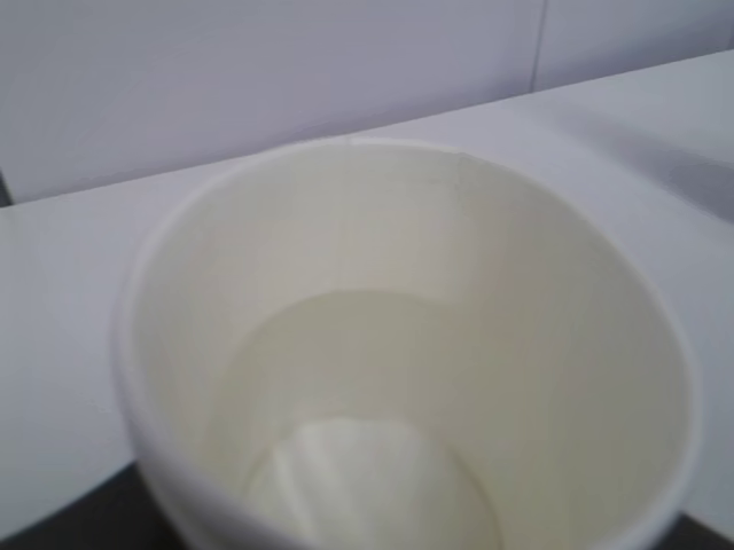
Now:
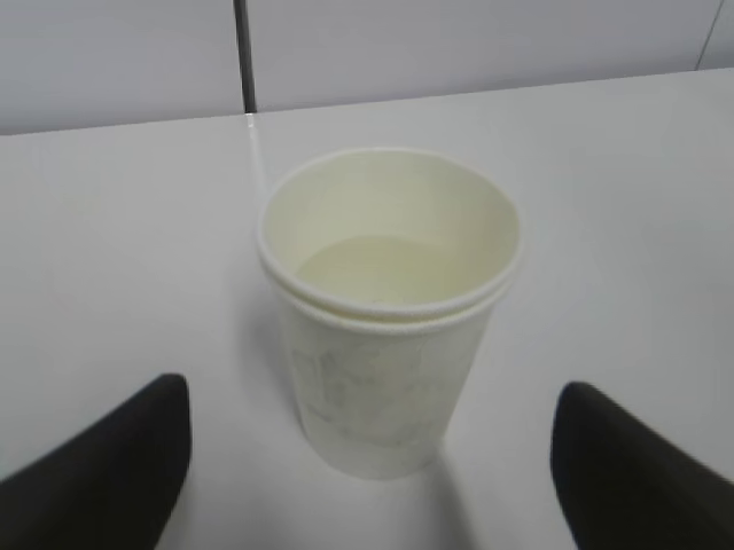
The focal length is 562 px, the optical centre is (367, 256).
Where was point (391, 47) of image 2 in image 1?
[186, 103]
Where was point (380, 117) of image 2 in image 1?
[183, 189]
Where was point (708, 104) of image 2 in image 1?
[549, 130]
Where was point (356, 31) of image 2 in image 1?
[134, 89]
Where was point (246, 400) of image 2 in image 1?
out of view
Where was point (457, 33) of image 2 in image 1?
[266, 80]
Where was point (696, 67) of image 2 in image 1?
[534, 89]
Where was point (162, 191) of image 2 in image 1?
out of view
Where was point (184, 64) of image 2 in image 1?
out of view
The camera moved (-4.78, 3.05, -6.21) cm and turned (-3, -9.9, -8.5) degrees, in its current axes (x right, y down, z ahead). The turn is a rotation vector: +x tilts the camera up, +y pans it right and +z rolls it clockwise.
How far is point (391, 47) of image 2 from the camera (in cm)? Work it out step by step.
Same point in image 1: (186, 103)
Lens distortion: small
With the camera's turn undone = (186, 103) rotated by (3, 9.9, 8.5) degrees = (312, 59)
Shift in x = 312 - 391 = -79 px
Pixels from centre = 312 - 367 = -55 px
Depth = (focal length × move right - pixels from centre × move ahead) / shift = (562 × (-4.78) - (-55) × (-6.21)) / (-79) = (-2686.36 - 341.55) / (-79) = -3027.91 / (-79) = 38.3 cm
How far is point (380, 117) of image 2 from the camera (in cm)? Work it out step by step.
Same point in image 1: (183, 189)
Lens distortion: small
With the camera's turn undone = (183, 189) rotated by (3, 9.9, 8.5) degrees = (298, 143)
Shift in x = 298 - 380 = -82 px
Pixels from centre = 298 - 367 = -69 px
Depth = (focal length × move right - pixels from centre × move ahead) / shift = (562 × (-4.78) - (-69) × (-6.21)) / (-82) = (-2686.36 - 428.49) / (-82) = -3114.85 / (-82) = 38.0 cm
